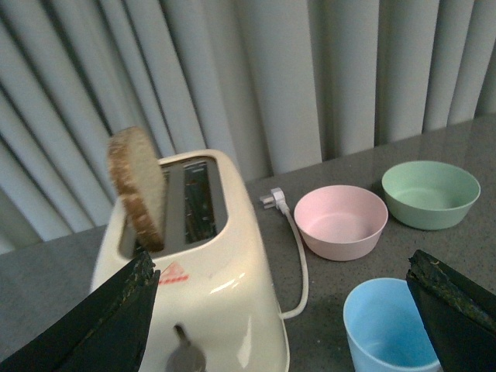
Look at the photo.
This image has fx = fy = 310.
<question>From where the camera stands, is the green bowl seen at column 431, row 195 or the blue cup closer? Format: JSON</question>
<answer>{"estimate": "blue cup"}</answer>
<question>Estimate the pink bowl seen at column 339, row 218's real width, not how big it looks in the image. Report lengths in centimeters. No need to be exact. Format: JSON</question>
<answer>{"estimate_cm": 11}</answer>
<question>Which sits further from the lens, the toaster or the pink bowl seen at column 339, row 218? Format: JSON</question>
<answer>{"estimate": "pink bowl"}</answer>
